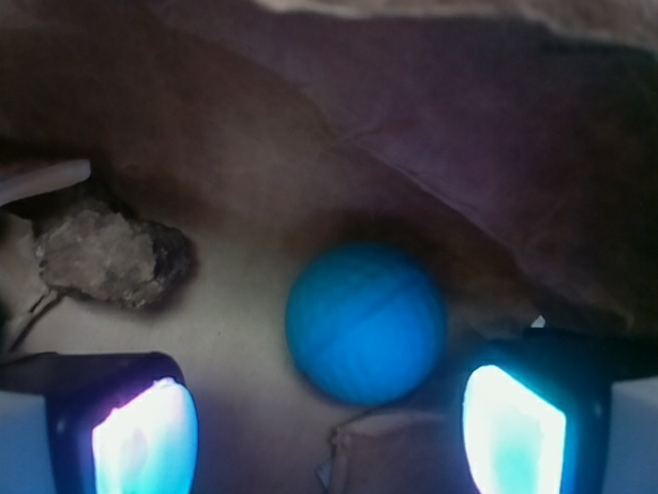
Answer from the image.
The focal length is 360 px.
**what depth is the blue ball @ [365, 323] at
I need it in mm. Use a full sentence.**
The blue ball @ [365, 323] has a depth from the camera of 80 mm.

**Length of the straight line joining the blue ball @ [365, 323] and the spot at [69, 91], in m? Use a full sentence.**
The real-world distance between the blue ball @ [365, 323] and the spot at [69, 91] is approximately 0.093 m.

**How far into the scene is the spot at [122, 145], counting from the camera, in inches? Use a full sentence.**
The range from the camera to the spot at [122, 145] is 3.7 in.

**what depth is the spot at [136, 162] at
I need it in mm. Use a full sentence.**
The depth of the spot at [136, 162] is 99 mm.

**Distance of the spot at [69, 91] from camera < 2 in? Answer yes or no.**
No.

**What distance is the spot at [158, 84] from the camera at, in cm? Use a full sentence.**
The range from the camera to the spot at [158, 84] is 8.1 cm.

